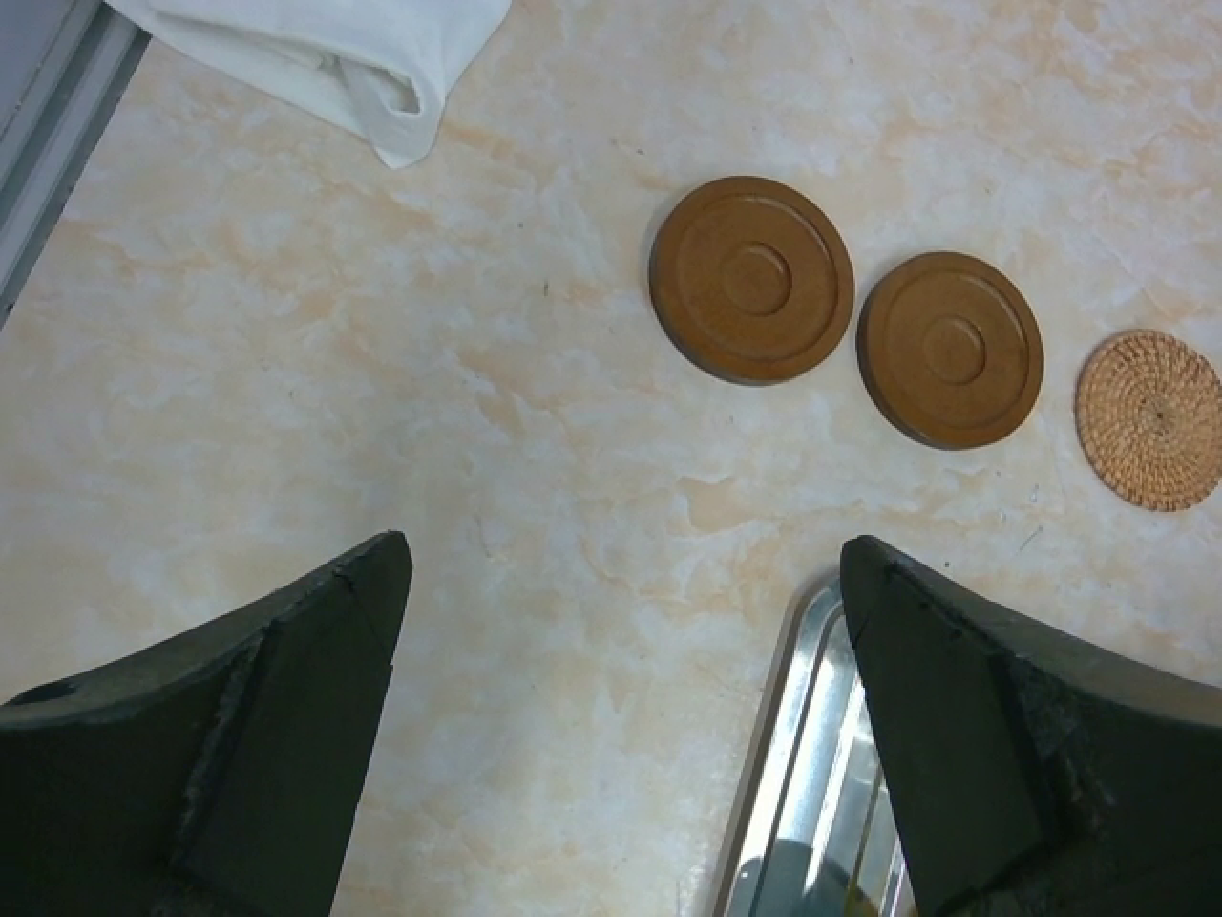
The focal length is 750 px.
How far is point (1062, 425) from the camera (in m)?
0.422
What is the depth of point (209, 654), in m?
0.088
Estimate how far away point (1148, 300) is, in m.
0.447
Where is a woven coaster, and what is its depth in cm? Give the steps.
Position in the image: (1148, 409)
Opposite edges: (1148, 331), (1148, 507)
Size in pixels = 507 - 331 = 176 px
Real size ≈ 10.5 cm
Depth = focal length * real size / size in pixels = 750 * 10.5 / 176 = 44.7 cm
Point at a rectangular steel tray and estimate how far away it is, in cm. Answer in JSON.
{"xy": [812, 841], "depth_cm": 35.8}
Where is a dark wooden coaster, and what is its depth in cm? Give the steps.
Position in the image: (749, 266)
Opposite edges: (751, 178), (751, 383)
Size in pixels = 383 - 178 = 205 px
Real size ≈ 10.8 cm
Depth = focal length * real size / size in pixels = 750 * 10.8 / 205 = 39.5 cm
